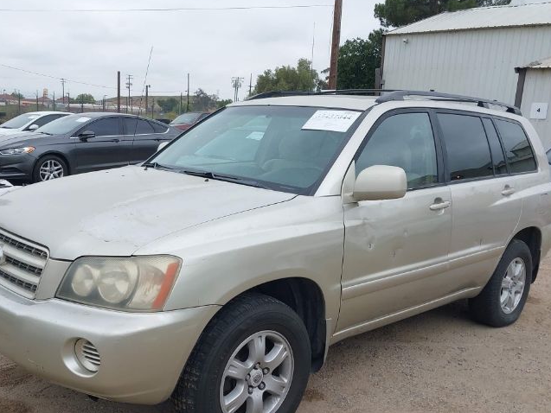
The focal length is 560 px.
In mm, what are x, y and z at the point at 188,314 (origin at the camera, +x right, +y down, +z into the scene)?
(-366, 452, 2306)

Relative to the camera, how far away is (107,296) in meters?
2.30

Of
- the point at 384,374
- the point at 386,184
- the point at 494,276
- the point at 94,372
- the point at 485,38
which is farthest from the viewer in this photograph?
the point at 485,38

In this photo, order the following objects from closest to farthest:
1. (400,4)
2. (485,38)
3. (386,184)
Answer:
(386,184), (485,38), (400,4)

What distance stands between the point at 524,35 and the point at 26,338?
19.1 metres

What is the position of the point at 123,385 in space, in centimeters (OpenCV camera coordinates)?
(-63, 75, 227)

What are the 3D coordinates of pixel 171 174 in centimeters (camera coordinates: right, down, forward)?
(-66, -21, 352)

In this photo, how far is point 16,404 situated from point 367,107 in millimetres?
2659

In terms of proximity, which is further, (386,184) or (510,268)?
(510,268)

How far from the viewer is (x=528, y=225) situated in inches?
179

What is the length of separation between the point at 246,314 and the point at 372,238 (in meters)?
0.98

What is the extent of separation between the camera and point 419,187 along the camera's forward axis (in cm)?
356

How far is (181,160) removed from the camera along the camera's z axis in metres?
3.80

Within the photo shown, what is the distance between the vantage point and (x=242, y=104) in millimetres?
4144

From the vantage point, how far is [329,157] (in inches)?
124

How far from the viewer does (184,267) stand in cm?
231

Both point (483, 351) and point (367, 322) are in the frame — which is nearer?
point (367, 322)

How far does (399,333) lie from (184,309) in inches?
99.5

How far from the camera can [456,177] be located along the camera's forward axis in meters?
3.86

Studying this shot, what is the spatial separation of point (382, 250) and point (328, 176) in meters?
0.56

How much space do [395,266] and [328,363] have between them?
0.88 metres

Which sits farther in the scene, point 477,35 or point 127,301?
point 477,35

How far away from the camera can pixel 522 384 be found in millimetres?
3620
